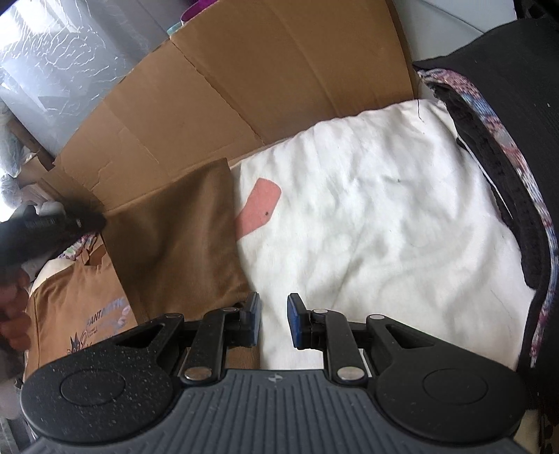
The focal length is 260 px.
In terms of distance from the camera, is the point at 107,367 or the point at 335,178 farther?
the point at 335,178

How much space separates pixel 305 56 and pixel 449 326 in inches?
11.79

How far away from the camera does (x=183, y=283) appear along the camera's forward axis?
25.6 cm

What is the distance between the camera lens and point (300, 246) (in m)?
0.229

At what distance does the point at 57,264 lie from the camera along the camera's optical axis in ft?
1.523

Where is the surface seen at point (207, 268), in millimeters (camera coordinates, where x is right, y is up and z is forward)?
(-67, -34, 250)

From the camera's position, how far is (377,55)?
0.229 meters

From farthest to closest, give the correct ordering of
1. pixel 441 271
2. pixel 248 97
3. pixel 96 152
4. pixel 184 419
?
pixel 96 152 → pixel 248 97 → pixel 441 271 → pixel 184 419

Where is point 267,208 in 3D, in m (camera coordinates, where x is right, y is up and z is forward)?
(-0.009, 0.027, 0.275)

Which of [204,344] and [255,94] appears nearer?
[204,344]

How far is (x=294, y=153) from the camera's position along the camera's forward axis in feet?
0.976

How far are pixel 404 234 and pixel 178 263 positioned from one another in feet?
0.739

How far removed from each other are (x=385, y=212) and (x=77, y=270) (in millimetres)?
581

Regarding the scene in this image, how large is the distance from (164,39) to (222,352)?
553 millimetres

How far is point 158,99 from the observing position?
1.094 ft

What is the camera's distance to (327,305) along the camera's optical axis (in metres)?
0.187

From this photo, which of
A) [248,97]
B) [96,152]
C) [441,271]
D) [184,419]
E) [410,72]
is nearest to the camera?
[184,419]

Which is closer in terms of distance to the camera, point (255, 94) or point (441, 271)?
point (441, 271)

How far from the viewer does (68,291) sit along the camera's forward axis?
403mm

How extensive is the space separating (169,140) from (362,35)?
0.349 m

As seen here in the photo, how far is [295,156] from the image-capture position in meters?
0.295

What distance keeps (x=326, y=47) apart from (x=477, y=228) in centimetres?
24.0

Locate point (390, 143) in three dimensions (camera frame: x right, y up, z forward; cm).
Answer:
(11.6, 9.1, 23.2)
